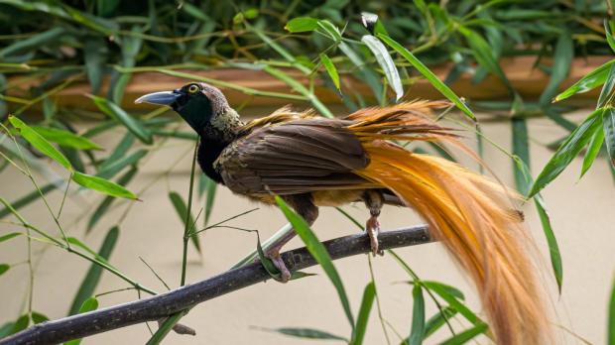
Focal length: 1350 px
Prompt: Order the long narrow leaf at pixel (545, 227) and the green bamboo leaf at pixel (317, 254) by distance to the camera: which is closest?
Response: green bamboo leaf

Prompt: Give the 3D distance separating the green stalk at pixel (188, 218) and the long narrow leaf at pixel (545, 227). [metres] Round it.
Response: 0.4

